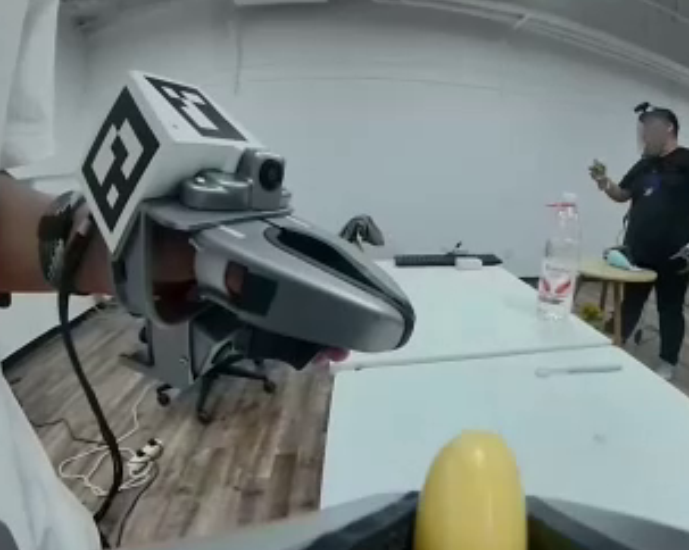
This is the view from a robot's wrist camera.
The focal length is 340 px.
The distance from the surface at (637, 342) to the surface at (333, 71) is twelve feet.
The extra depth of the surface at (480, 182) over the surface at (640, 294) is six feet.
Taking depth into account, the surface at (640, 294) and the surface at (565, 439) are six feet apart.
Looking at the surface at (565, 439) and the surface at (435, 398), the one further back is the surface at (435, 398).
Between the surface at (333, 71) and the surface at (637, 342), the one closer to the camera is the surface at (637, 342).
